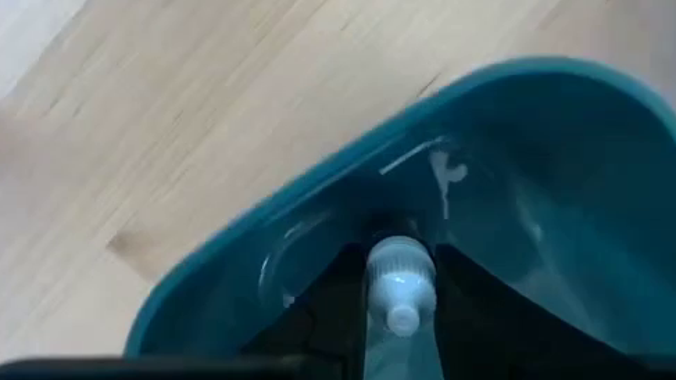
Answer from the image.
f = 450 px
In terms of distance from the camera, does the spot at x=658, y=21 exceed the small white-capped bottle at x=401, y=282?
Yes
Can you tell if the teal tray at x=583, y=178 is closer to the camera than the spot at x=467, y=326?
No
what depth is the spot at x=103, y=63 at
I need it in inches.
I'd estimate 4.9 in.
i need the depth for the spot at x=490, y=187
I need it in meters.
About 0.125 m from the camera.
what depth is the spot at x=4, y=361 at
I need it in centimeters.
About 14.1 cm from the camera.
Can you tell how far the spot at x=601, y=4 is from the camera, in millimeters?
Maybe 123 mm.
